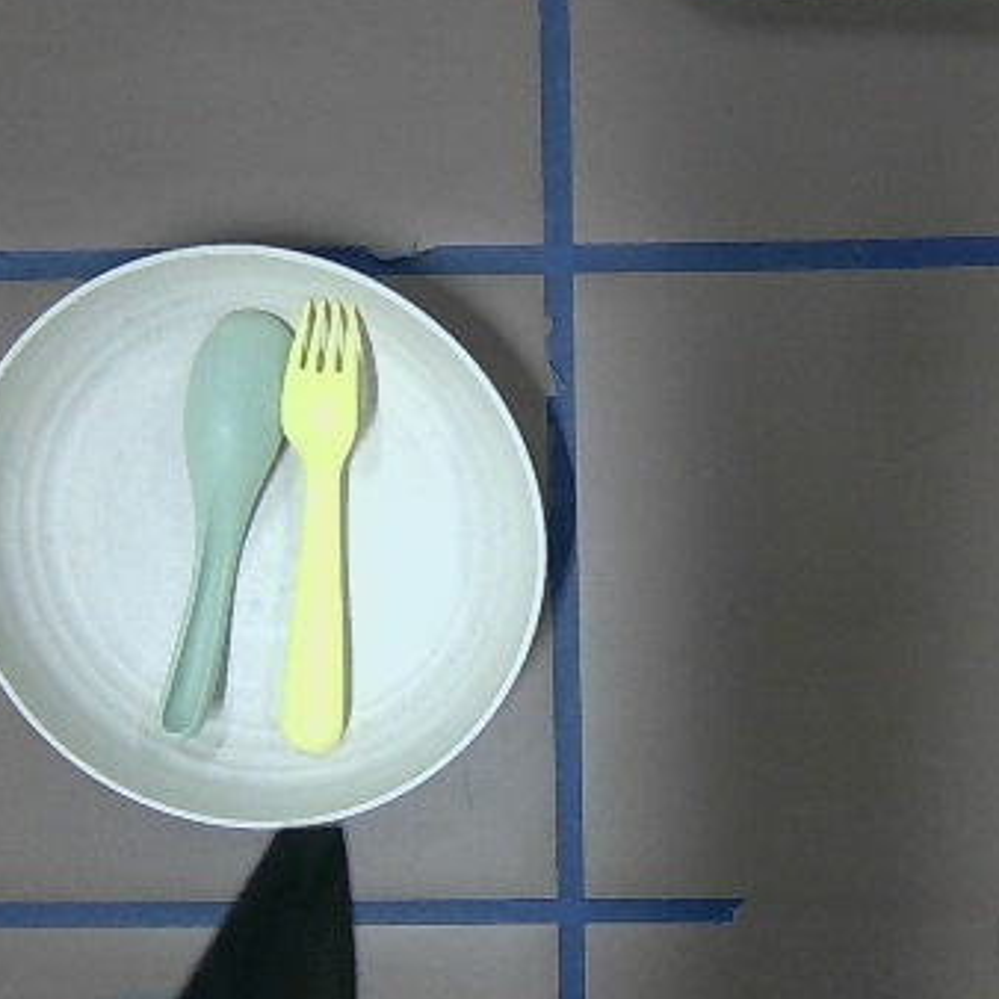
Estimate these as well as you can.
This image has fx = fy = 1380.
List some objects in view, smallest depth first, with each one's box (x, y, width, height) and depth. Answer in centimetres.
1. yellow fork: [281, 301, 83, 453]; 46.1 cm
2. green spoon: [160, 310, 133, 426]; 46.5 cm

